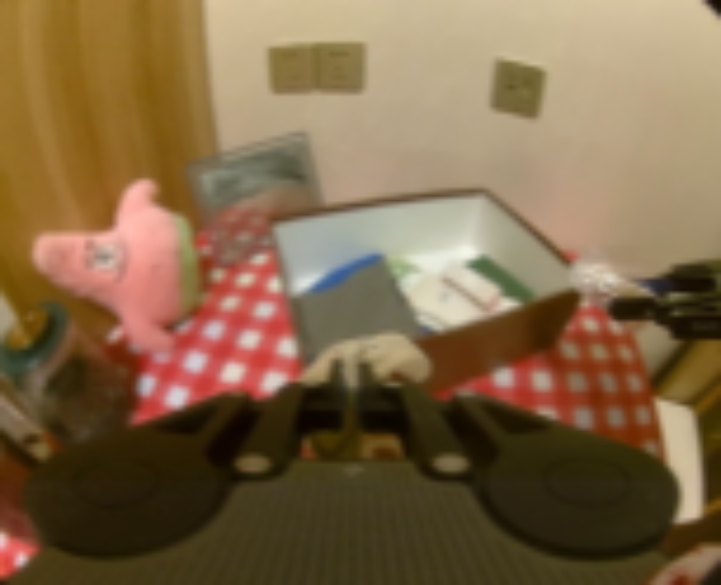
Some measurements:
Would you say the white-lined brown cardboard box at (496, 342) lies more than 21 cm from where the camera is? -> Yes.
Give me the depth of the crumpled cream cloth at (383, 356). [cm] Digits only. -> 13.9
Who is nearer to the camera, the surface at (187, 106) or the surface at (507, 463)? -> surface at (507, 463)
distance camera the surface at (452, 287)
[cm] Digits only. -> 43.3
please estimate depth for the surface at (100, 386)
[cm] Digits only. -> 27.5
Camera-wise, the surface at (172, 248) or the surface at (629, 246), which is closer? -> surface at (172, 248)
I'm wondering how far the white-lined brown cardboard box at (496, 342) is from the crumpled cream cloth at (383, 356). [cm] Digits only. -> 23.7
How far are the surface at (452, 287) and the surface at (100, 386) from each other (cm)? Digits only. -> 44.6
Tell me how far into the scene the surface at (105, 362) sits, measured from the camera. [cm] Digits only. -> 29.9
